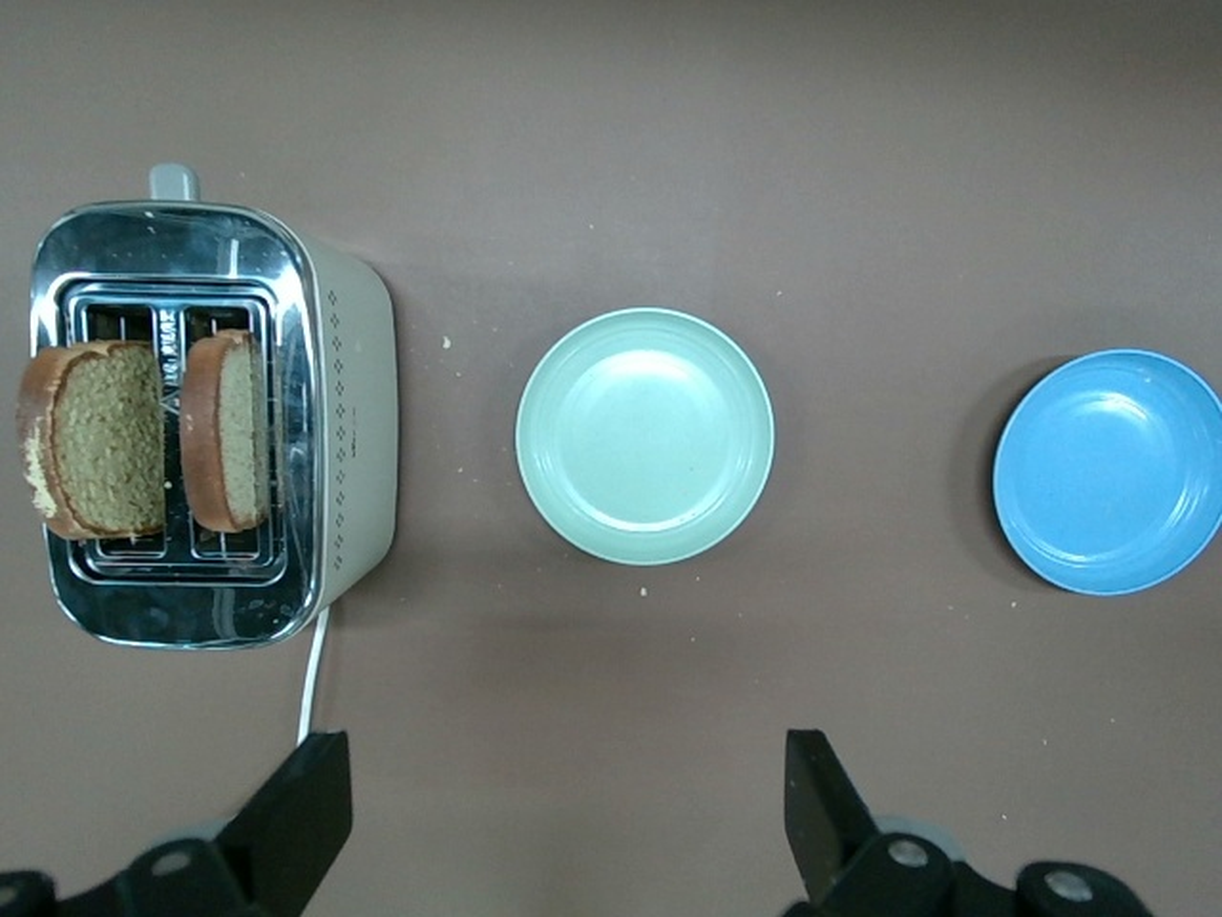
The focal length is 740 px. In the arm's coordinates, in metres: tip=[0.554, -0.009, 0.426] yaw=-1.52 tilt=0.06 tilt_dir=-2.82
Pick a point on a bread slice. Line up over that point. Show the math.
Bread slice: at (90, 396)
Where the gripper would land: (596, 469)
Error right in the image ≈ -0.256 m
Error up in the image ≈ 0.071 m
Image right, in the arm's axes = (cos(yaw), sin(yaw)) = (cos(-1.52), sin(-1.52)) = (0.051, -0.999)
Image up, in the arm's axes = (-sin(yaw), cos(yaw)) = (0.999, 0.051)
Move = error right × image right + error up × image up = -0.256 × (0.051, -0.999) + 0.071 × (0.999, 0.051) = (0.058, 0.259) m
Goal = tip + move = (0.554, -0.009) + (0.058, 0.259) = (0.612, 0.250) m
Length of the move = √(0.058² + 0.259²) = 0.265 m
Lined up before moving (within 0.02 m)? 0.265 ≥ 0.02, so no
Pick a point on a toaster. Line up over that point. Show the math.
Toaster: at (167, 268)
Where the gripper would land: (596, 469)
Error right in the image ≈ -0.223 m
Error up in the image ≈ 0.138 m
Image right, in the arm's axes = (cos(yaw), sin(yaw)) = (cos(-1.52), sin(-1.52)) = (0.051, -0.999)
Image up, in the arm's axes = (-sin(yaw), cos(yaw)) = (0.999, 0.051)
Move = error right × image right + error up × image up = -0.223 × (0.051, -0.999) + 0.138 × (0.999, 0.051) = (0.126, 0.230) m
Goal = tip + move = (0.554, -0.009) + (0.126, 0.230) = (0.680, 0.221) m
Length of the move = √(0.126² + 0.230²) = 0.262 m
Lined up before moving (within 0.02 m)? 0.262 ≥ 0.02, so no
